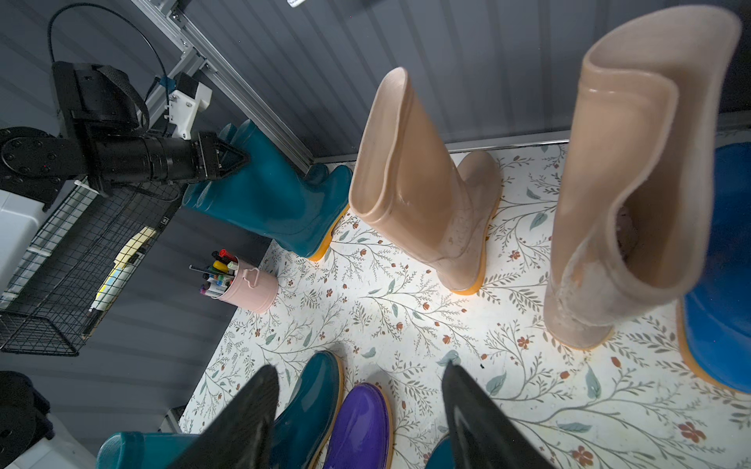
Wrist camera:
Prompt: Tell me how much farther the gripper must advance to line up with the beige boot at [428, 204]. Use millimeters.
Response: 182 millimeters

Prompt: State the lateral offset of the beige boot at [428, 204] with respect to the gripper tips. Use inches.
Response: 2.5 inches to the right

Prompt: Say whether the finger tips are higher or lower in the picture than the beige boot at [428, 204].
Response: lower

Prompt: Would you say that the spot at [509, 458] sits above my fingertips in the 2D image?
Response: no

